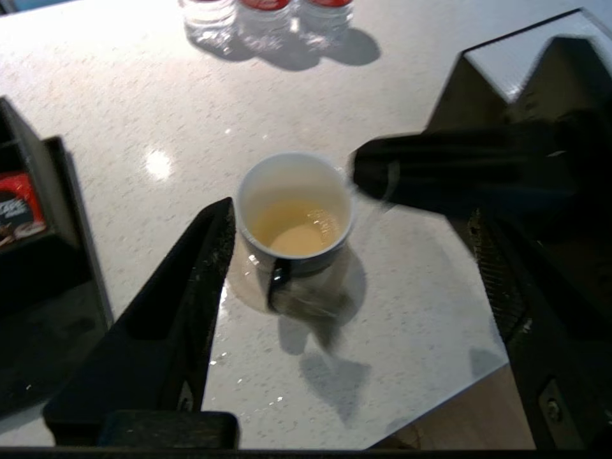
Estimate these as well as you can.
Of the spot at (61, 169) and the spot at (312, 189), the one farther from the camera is the spot at (61, 169).
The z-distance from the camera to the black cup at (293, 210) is 37.1 cm.
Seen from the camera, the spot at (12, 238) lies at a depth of 34.5 cm.
